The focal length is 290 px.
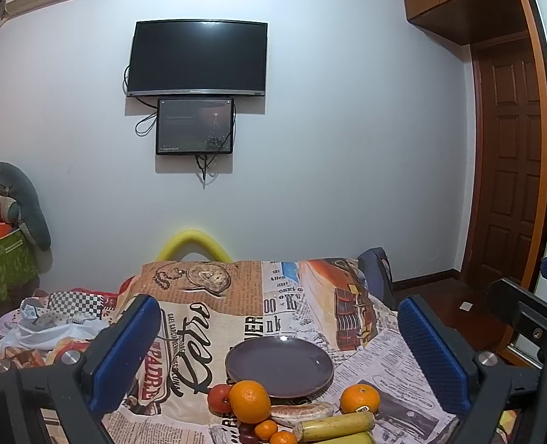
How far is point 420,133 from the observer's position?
175.1 centimetres

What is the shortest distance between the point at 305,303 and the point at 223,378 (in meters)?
0.32

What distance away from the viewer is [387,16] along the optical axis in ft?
4.92

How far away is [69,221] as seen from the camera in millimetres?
1316

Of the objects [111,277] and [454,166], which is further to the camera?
[454,166]

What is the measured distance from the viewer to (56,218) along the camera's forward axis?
4.228 ft

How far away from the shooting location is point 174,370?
16.93 inches

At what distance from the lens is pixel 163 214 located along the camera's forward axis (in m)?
1.46

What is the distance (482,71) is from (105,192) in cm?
279.0

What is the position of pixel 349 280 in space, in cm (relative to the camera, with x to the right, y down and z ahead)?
(22.5, 17.4, 81.9)

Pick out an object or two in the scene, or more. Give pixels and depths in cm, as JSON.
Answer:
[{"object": "smaller screen", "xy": [194, 126], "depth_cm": 133.0}, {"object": "red tomato-like fruit", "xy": [219, 399], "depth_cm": 36.3}, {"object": "dark television", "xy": [197, 57], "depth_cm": 125.5}, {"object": "large orange", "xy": [250, 401], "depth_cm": 32.9}, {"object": "worktop", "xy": [400, 362], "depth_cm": 47.9}]

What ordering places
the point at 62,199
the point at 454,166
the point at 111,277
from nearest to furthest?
the point at 62,199 < the point at 111,277 < the point at 454,166

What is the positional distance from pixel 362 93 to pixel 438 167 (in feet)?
2.76

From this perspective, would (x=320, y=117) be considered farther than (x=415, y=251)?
No

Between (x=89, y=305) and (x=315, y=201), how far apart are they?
1.29 m

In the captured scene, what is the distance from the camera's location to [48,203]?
1254 mm

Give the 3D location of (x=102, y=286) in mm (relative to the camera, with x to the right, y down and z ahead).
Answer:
(-1007, 387, 1442)

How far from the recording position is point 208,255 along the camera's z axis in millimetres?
1550
